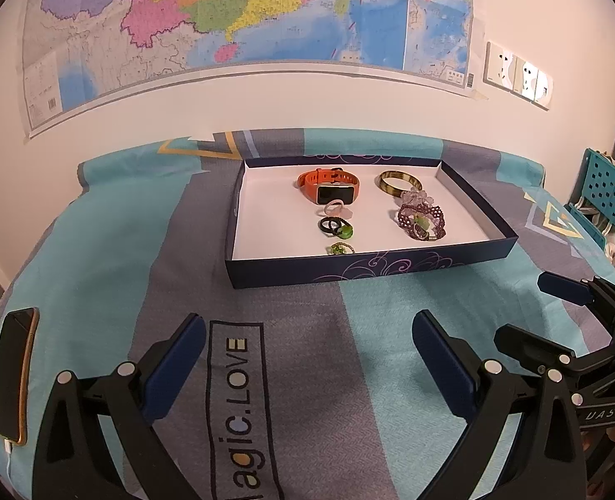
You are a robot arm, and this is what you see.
- Between the point at (167, 125) and the point at (338, 330), which is further from where the shot was taken?
= point at (167, 125)
- Work out how far the point at (443, 294) is from the camera's viewpoint. Use cm. Leave out the unit.
= 19.9
- Which is closer to where the photo was taken from, the point at (196, 420) or the point at (171, 331)?
= point at (196, 420)
- What's the camera's distance to the point at (462, 290), in cm? Leave out the unit.
= 20.1
